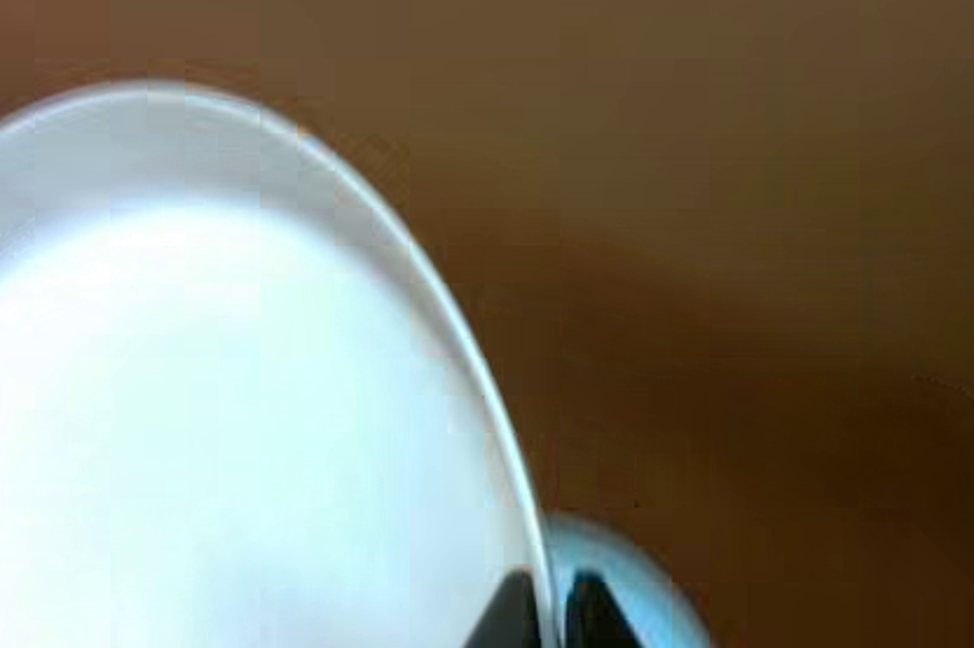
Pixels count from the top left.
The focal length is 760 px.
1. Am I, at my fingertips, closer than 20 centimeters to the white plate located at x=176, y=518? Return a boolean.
true
